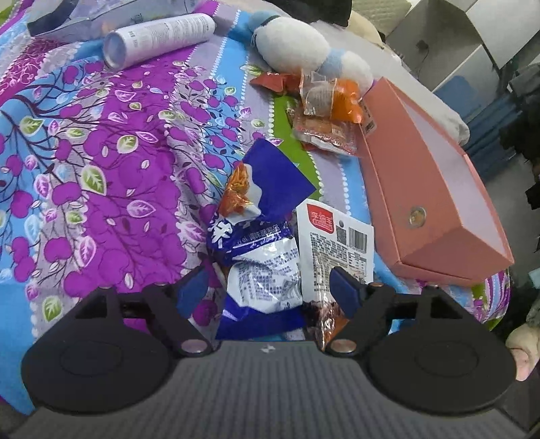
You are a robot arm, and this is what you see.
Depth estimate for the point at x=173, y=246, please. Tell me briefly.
Roughly 17.5 centimetres from the viewpoint.
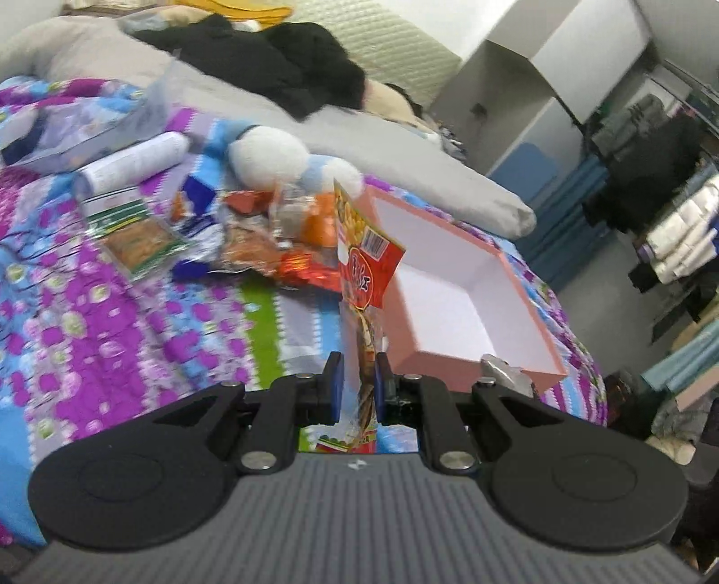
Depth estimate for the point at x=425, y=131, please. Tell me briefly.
Roughly 130.3 centimetres from the viewpoint.
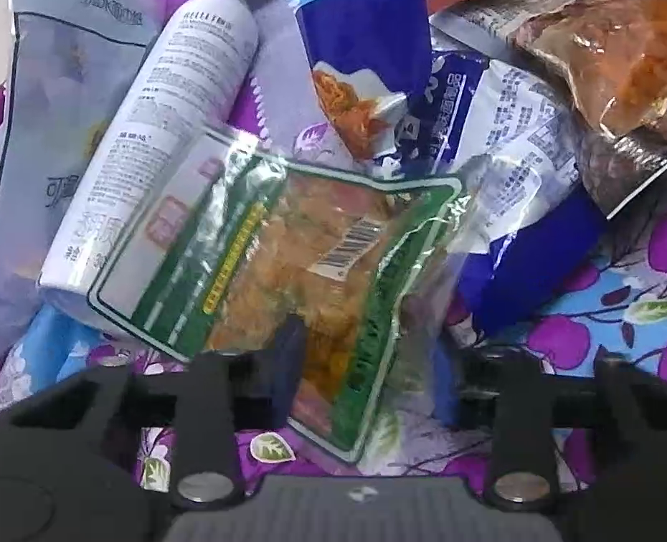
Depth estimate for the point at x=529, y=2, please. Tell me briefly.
Roughly 20.0 centimetres from the viewpoint.
